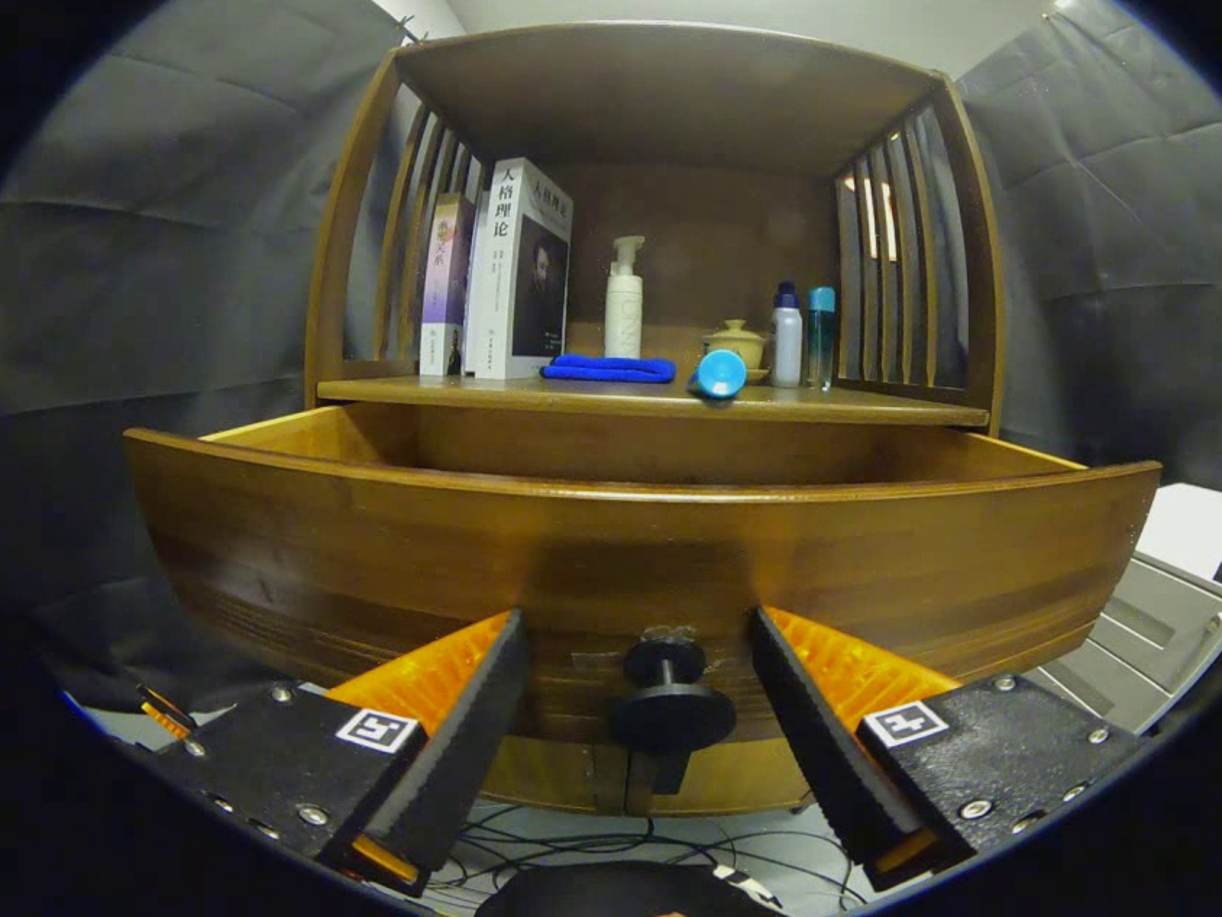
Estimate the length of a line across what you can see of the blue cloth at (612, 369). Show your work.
Real size: about 14.2 cm
Opposite edges: (545, 366), (675, 372)
Apparent size = sqrt((675 - 545)^2 + (372 - 366)^2) = 130 px
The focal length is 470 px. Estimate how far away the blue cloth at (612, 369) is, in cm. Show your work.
Distance from the camera = focal length * real size / apparent size = 470 * 14.2 / 130 = 51.3 cm
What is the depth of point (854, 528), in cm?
13.7
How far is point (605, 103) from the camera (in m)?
0.435
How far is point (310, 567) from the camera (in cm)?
13.9
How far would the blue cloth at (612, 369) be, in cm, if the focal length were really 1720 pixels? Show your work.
Distance from the camera = focal length * real size / apparent size = 1720 * 14.2 / 130 = 187.9 cm
